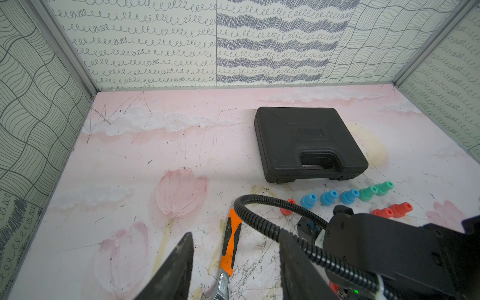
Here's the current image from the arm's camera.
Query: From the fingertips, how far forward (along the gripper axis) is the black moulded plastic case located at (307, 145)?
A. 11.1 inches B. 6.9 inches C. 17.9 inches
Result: A. 11.1 inches
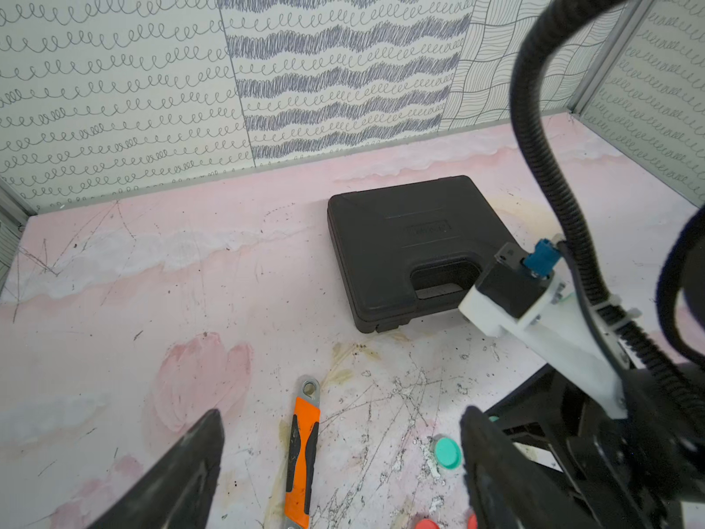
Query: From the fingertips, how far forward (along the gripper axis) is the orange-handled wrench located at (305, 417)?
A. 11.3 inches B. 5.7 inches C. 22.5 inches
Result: B. 5.7 inches
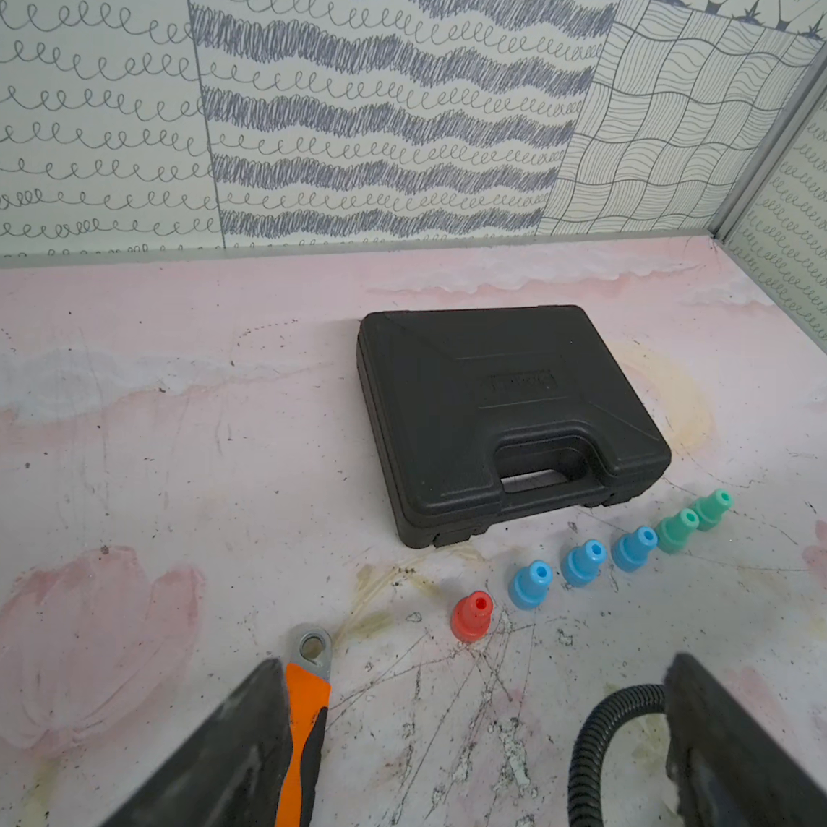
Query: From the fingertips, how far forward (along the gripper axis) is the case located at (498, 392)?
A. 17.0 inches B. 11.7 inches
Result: B. 11.7 inches
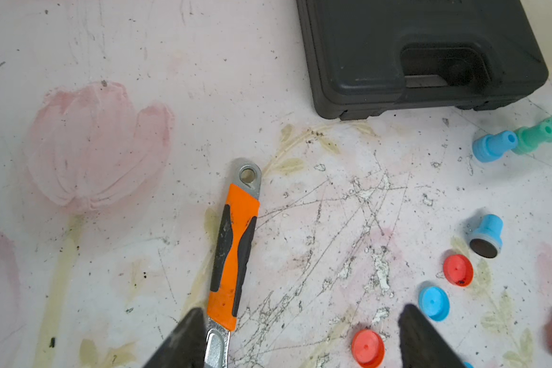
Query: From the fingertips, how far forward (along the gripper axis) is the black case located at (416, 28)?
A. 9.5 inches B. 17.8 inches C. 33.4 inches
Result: A. 9.5 inches
